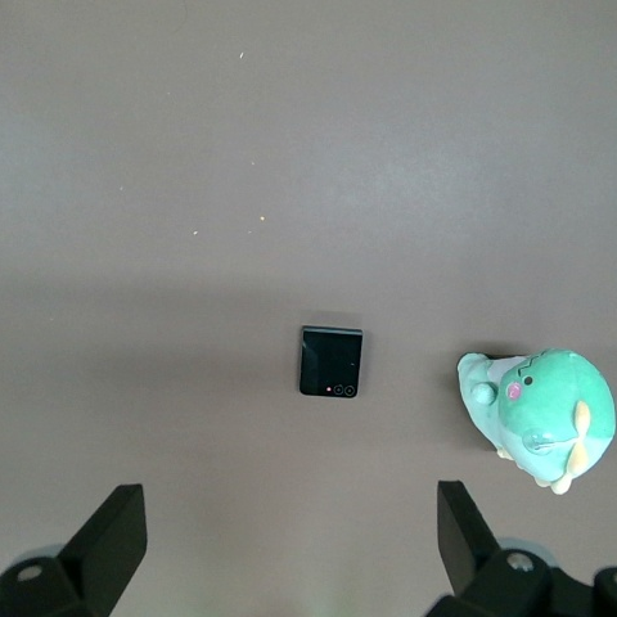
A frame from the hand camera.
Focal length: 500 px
the black phone left or right of hand: Right.
the black phone distance along gripper axis: 16.8 inches.
